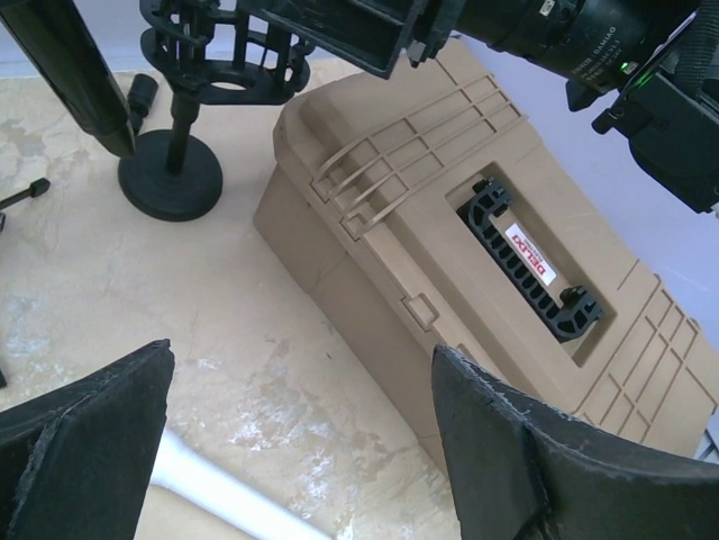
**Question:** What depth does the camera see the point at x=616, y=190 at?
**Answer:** I'd say 76.2 cm.

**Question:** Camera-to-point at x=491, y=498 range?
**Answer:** I'd estimate 9.7 cm.

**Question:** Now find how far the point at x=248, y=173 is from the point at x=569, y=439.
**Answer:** Roughly 53.6 cm.

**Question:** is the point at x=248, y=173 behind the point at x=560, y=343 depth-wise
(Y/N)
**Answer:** Y.

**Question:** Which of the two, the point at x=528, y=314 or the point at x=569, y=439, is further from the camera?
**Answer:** Probably the point at x=528, y=314.

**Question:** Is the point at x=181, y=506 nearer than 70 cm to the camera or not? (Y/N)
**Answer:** Y.

